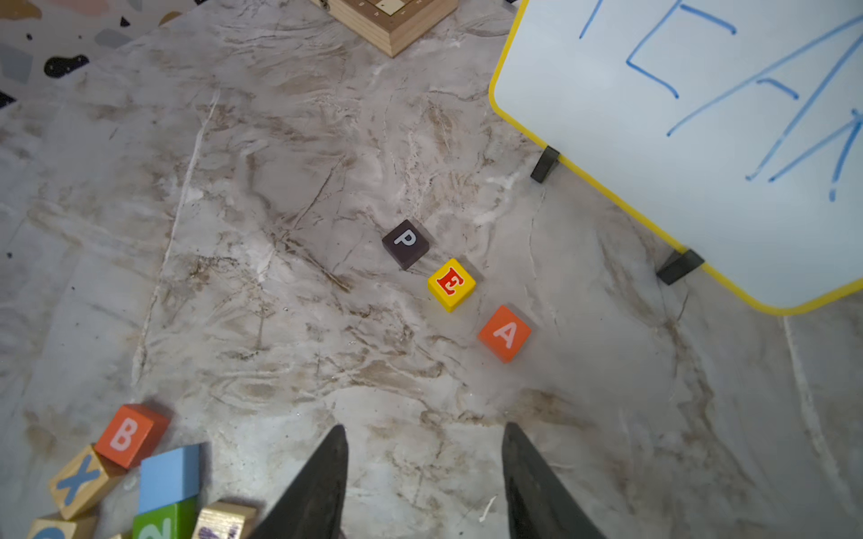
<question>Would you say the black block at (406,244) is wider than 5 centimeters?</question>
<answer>No.</answer>
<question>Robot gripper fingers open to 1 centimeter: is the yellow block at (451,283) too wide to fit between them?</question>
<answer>Yes.</answer>
